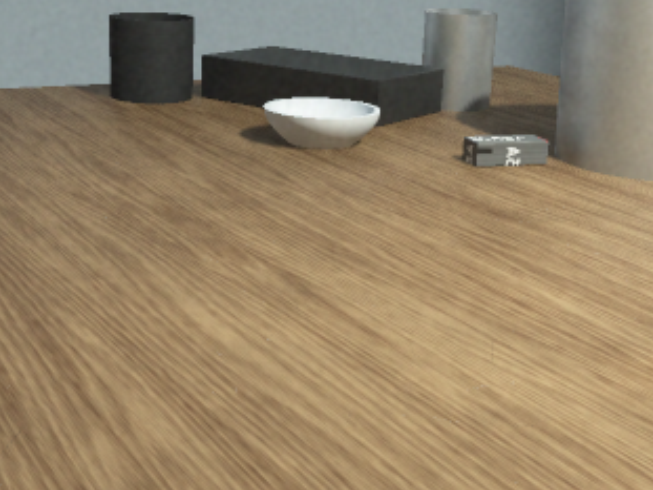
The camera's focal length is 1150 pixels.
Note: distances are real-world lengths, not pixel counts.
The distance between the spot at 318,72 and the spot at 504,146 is 7.8 inches.
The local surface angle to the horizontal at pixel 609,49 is 88°.
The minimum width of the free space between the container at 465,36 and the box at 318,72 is 0.4 inches.
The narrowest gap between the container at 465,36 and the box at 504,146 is 7.0 inches.
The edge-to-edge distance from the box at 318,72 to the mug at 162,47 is 0.3 inches.
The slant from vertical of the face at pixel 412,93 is 0°.
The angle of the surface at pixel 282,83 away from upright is 0°.
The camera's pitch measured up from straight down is 73°.
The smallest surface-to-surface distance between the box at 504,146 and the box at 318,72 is 4.6 inches.
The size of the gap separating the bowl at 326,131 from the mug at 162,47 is 5.5 inches.
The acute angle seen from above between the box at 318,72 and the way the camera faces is 55°.
